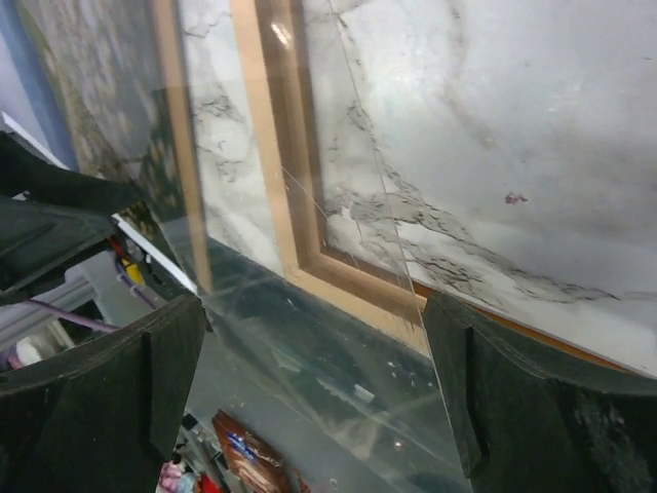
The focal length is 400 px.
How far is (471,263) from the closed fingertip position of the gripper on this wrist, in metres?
0.07

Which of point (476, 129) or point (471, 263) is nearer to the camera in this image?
point (476, 129)

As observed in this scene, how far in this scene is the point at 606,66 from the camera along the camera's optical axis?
4.16 inches

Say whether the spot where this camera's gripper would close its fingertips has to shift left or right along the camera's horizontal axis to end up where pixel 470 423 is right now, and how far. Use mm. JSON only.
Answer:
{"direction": "right", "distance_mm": 43}

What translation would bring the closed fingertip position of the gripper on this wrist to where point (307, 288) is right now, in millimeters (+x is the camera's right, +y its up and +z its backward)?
(-7, -2, -72)

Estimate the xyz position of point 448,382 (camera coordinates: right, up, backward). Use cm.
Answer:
(3.7, -4.2, -12.6)

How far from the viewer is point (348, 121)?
0.17 metres

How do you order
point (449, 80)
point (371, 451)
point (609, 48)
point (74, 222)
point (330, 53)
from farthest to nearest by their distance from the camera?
point (371, 451) → point (74, 222) → point (330, 53) → point (449, 80) → point (609, 48)

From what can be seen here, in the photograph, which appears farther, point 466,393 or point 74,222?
point 74,222

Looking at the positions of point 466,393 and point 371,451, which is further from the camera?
point 371,451

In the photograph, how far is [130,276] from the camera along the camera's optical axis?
20.99 inches

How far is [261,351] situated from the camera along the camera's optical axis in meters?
0.37

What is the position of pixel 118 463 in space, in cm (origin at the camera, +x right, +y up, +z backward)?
(-4.7, -4.8, -8.9)

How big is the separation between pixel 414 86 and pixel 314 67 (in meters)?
0.05

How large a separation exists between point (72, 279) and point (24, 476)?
2.583 ft

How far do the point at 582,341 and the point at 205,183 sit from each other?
0.774ft

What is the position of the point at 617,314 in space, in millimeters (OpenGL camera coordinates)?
(99, -23, -138)

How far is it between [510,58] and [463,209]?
0.183 ft

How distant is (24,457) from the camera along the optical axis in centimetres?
6.2

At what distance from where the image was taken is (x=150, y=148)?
0.29 metres

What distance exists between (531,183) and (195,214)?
9.47 inches

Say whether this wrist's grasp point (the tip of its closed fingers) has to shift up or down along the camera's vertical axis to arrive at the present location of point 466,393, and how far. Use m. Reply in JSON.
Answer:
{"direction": "down", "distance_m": 0.020}

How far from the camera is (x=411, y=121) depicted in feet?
0.50

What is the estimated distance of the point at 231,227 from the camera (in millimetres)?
288

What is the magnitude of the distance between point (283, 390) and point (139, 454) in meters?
0.30

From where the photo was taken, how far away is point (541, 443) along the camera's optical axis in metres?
0.07

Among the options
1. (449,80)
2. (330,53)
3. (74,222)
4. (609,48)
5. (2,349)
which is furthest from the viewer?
(2,349)
